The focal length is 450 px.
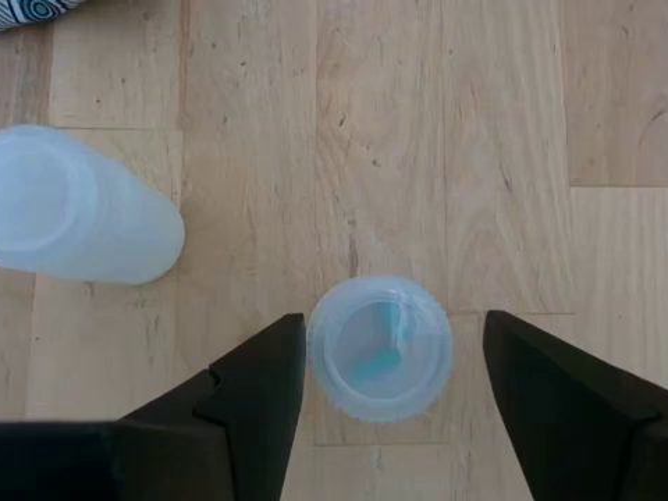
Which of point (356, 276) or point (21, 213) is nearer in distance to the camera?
point (21, 213)

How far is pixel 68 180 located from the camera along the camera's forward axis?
0.319ft

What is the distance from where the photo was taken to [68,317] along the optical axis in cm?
15.0

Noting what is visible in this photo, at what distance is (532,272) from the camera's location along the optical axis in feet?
0.512

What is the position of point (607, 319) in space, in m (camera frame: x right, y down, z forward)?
(0.097, 0.024, 0.155)

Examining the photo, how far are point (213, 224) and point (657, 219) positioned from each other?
0.160m

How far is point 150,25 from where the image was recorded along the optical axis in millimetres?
163

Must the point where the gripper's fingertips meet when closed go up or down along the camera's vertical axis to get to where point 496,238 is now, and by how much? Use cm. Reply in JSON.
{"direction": "up", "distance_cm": 2.4}

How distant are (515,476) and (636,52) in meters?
0.162

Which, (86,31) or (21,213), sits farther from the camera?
(86,31)

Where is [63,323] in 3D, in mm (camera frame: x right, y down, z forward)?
(-89, 24, 150)

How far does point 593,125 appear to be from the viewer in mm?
163

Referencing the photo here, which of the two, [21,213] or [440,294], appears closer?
[21,213]

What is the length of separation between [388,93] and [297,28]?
0.041m

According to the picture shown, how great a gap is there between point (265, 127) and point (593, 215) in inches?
4.80

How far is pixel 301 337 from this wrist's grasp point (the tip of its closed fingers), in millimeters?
24

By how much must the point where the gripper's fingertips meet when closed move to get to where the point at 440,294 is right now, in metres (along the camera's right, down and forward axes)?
(0.022, -0.004, 0.046)

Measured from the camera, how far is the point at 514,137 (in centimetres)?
16.1

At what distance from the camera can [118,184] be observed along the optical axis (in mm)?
109

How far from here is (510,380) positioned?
0.090m

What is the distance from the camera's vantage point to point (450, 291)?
0.155 m

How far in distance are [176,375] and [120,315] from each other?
27 mm

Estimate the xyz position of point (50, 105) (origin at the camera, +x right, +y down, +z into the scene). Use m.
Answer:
(-0.098, -0.050, 0.159)

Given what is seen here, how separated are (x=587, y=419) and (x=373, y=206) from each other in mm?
104

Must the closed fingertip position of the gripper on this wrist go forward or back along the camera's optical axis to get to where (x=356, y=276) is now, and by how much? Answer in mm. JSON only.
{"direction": "forward", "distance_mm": 46}
